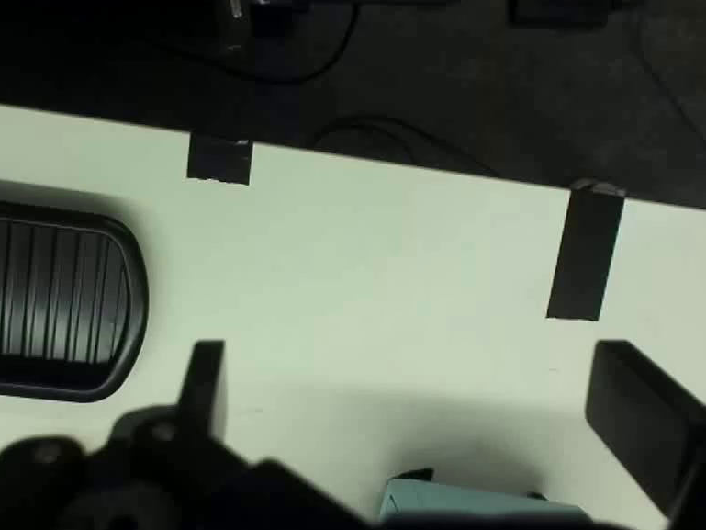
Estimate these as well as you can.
<question>Say the depth of point 247,245.
A) 86.5 centimetres
B) 54.8 centimetres</question>
<answer>B) 54.8 centimetres</answer>
<question>I'd like the distance from the camera to point 270,270.
A) 34.0 centimetres
B) 55.7 centimetres
C) 20.7 centimetres</question>
<answer>B) 55.7 centimetres</answer>
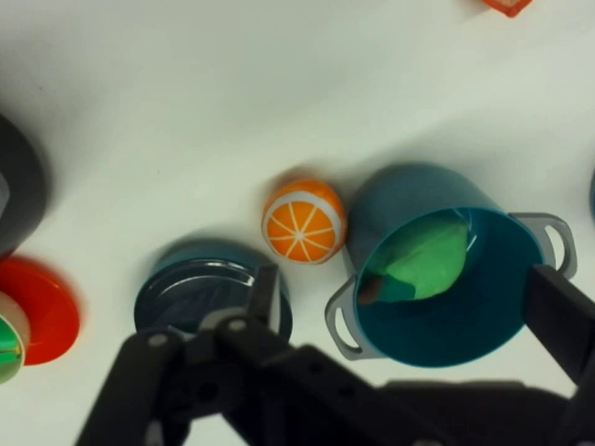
<question>Say the depth of the blue pot at 414,186.
A) 27.7 centimetres
B) 14.1 centimetres</question>
<answer>A) 27.7 centimetres</answer>
<question>I'd like the distance from the camera to the pear plush toy at 432,257.
A) 56.4 centimetres
B) 13.6 centimetres
C) 114.7 centimetres
D) 27.7 centimetres</question>
<answer>D) 27.7 centimetres</answer>
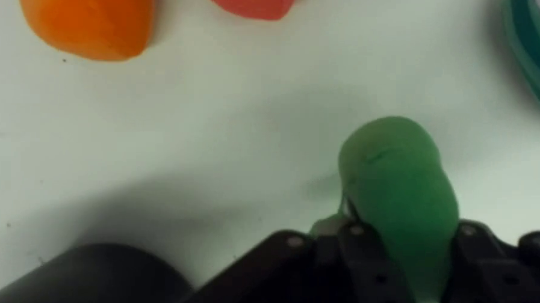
<question>Say the depth of the green pear plush toy at 398,193.
A) 6.0 centimetres
B) 13.1 centimetres
C) 28.7 centimetres
D) 62.7 centimetres</question>
<answer>B) 13.1 centimetres</answer>
<question>I'd like the distance from the camera to point 424,92.
A) 13.1 centimetres
B) 20.8 centimetres</question>
<answer>B) 20.8 centimetres</answer>
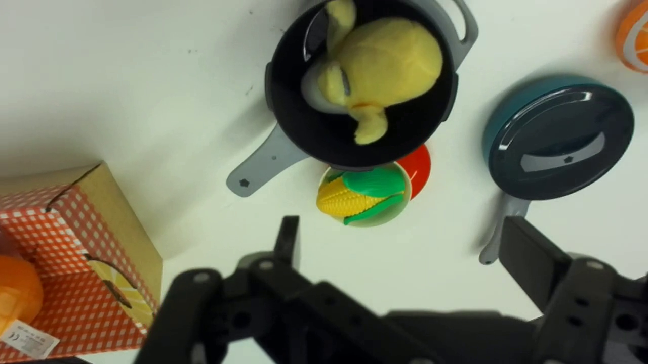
<question>Say the depth of the yellow banana plush toy at 392,60.
A) 20.4 centimetres
B) 137.9 centimetres
C) 38.6 centimetres
D) 73.0 centimetres</question>
<answer>A) 20.4 centimetres</answer>
<question>I'd like the distance from the camera to point 391,50.
A) 9.6 centimetres
B) 20.4 centimetres
C) 4.5 centimetres
D) 43.2 centimetres</question>
<answer>B) 20.4 centimetres</answer>
